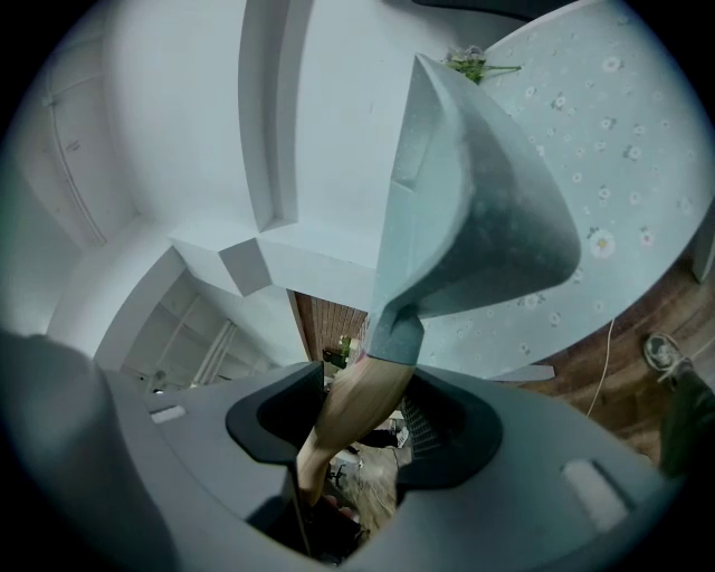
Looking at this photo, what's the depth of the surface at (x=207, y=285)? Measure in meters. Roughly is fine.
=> 1.63 meters.
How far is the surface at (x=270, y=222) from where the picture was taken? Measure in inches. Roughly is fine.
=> 33 inches.
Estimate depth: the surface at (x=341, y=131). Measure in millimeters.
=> 498 millimeters.
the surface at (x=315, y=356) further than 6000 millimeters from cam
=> Nope.
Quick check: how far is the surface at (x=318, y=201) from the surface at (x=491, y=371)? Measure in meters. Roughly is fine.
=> 0.85 meters.
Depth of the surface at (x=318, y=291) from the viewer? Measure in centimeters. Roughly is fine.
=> 100 centimeters.
